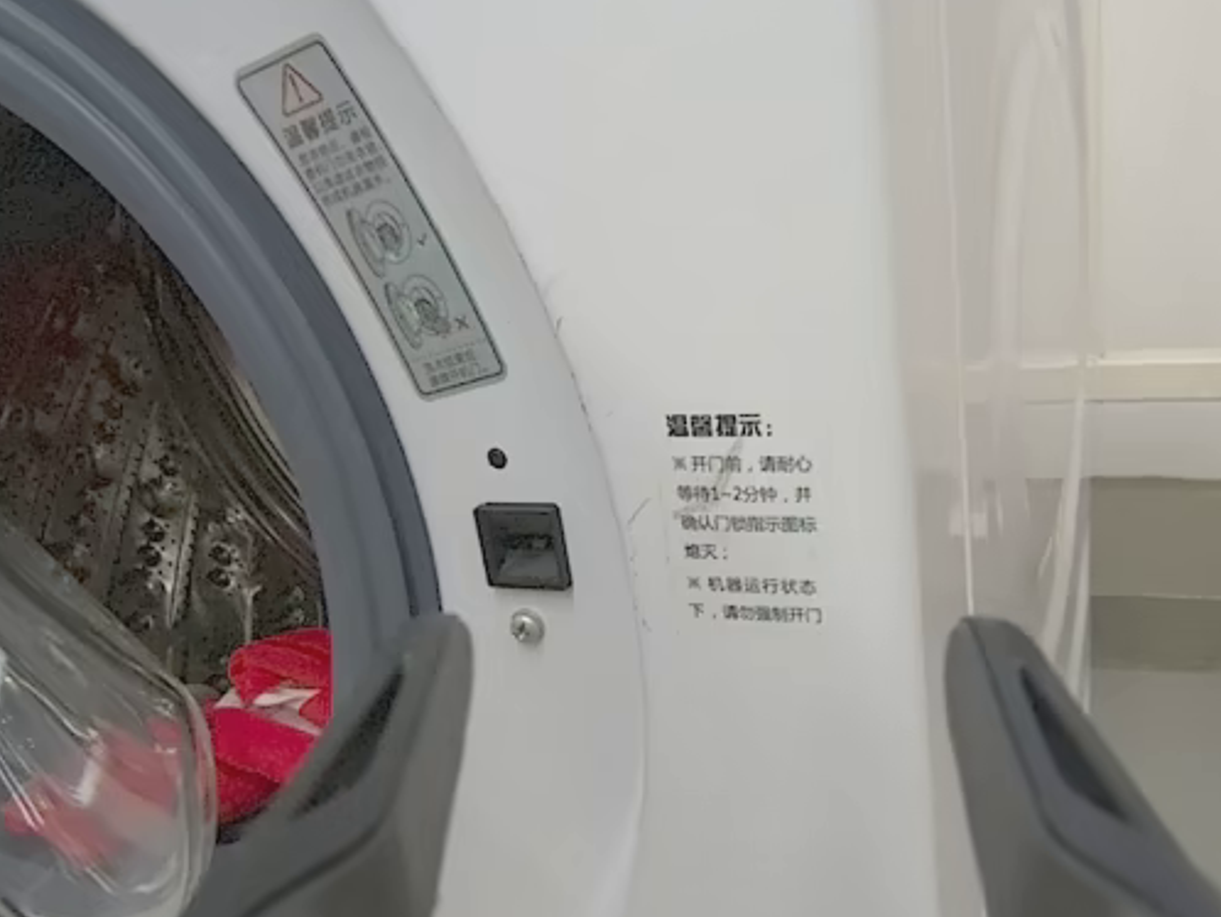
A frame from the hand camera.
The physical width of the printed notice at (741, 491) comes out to 32 mm.
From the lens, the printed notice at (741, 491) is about 238 mm away.
